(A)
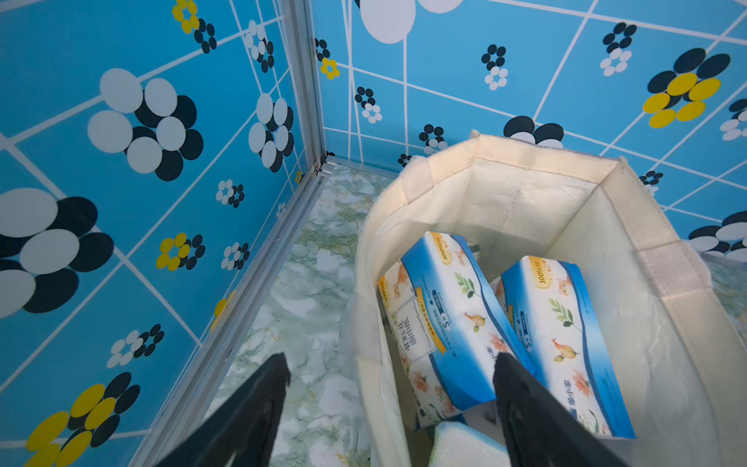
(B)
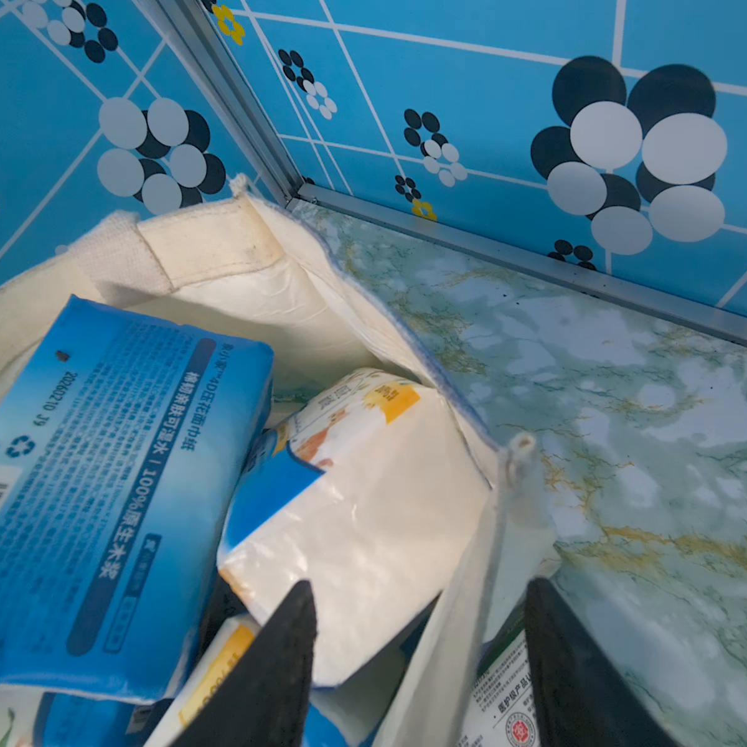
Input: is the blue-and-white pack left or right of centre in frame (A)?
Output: right
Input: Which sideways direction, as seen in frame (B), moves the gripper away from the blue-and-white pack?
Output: right
